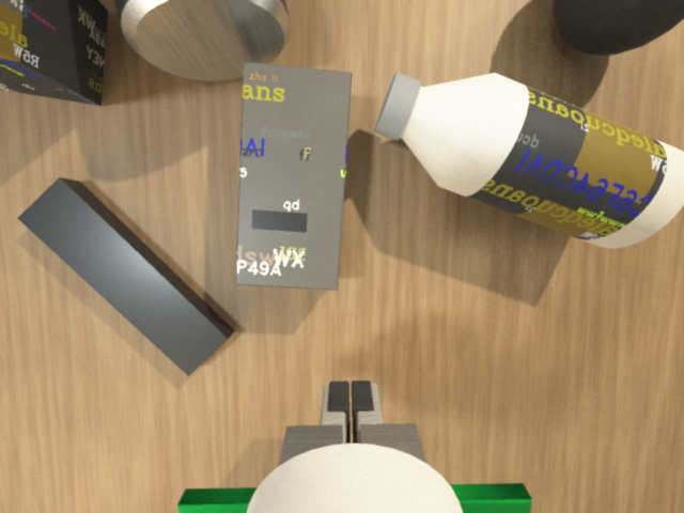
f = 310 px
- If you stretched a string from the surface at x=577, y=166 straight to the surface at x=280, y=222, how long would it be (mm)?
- around 142 millimetres
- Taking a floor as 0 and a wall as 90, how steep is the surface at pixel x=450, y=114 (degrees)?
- around 31 deg
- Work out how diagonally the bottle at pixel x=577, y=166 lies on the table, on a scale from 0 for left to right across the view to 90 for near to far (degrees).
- around 19 deg
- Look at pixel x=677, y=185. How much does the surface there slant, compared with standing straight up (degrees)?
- around 87 deg
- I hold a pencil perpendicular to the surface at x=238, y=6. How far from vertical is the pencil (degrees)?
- around 90 deg
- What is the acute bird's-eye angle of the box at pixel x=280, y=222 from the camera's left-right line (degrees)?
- around 86 deg
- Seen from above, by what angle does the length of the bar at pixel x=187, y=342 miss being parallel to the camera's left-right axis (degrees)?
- around 47 deg
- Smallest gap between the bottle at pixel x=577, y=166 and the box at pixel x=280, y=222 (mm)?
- around 14 millimetres
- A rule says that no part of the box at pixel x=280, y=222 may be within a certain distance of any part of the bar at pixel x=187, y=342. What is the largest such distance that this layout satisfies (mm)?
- around 33 millimetres
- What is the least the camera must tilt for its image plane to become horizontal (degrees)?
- around 6 deg
